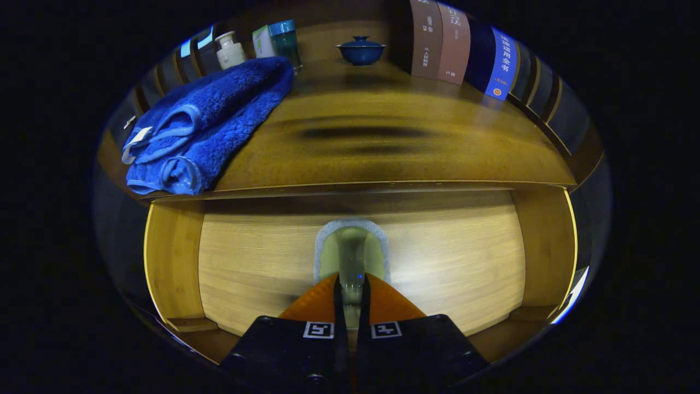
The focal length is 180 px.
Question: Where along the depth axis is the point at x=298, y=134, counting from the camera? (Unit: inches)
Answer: 4.1 inches or so.

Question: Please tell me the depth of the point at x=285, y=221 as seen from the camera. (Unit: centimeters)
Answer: It's about 20.5 centimeters away.

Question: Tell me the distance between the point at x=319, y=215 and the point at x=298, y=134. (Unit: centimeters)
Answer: Roughly 12.2 centimeters in a straight line.

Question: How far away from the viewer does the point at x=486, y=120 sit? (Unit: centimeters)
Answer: Maybe 10.9 centimeters.

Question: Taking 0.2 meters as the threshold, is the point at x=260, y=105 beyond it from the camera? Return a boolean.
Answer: false

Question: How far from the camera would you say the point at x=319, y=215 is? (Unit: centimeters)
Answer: Depth: 20.7 centimeters.

